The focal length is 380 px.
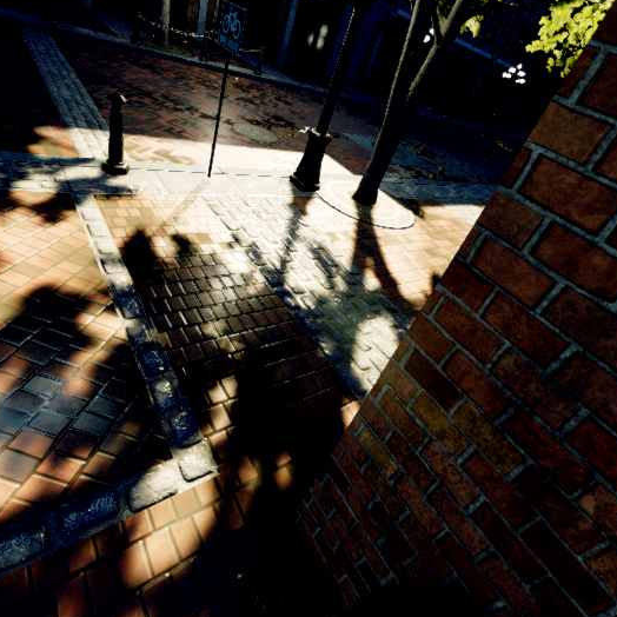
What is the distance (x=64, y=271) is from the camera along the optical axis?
303cm

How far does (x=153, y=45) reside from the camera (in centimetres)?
1102

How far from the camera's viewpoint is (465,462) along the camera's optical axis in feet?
3.83

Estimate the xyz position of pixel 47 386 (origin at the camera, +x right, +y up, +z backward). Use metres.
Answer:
(-1.55, -0.46, -2.30)

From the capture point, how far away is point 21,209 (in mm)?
3458

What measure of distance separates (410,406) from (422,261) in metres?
4.21

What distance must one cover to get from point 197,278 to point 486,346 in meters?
2.89

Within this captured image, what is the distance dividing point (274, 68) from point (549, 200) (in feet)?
57.3

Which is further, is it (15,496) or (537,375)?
(15,496)

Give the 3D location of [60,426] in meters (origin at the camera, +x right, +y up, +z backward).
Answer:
(-1.37, -0.65, -2.16)

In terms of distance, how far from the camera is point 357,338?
137 inches

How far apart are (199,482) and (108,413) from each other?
69 centimetres

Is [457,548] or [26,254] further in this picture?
[26,254]

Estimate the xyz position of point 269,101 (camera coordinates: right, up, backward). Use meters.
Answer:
(-1.14, 6.02, -10.59)

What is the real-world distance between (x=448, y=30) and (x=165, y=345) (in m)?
5.42

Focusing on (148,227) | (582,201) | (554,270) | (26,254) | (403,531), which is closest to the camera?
(582,201)

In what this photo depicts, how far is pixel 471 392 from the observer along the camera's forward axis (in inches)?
43.6

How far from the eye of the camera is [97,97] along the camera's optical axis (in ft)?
21.7

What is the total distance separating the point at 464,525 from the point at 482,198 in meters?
9.18

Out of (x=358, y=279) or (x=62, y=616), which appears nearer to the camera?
(x=62, y=616)

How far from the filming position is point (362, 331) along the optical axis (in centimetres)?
358

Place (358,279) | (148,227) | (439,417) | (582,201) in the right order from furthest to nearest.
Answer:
(358,279), (148,227), (439,417), (582,201)

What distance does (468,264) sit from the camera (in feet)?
3.41
